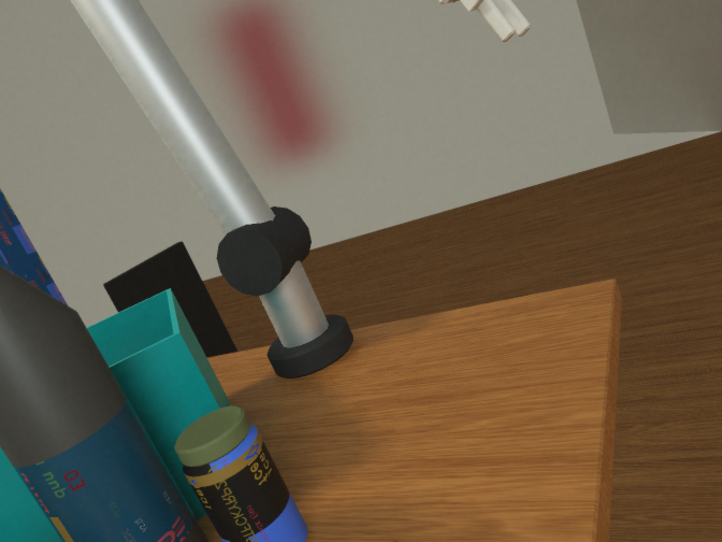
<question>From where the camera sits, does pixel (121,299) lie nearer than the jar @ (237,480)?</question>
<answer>No.</answer>
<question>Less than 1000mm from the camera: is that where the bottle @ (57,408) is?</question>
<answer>Yes.</answer>
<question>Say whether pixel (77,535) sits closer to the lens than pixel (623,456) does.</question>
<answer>Yes.</answer>
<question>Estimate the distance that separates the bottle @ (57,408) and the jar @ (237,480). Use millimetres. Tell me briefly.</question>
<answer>About 134mm apart.</answer>
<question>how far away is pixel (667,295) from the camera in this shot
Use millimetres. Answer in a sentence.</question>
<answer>Its depth is about 2254mm.</answer>
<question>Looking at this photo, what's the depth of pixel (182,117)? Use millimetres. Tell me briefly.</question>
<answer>Roughly 711mm from the viewpoint.</answer>
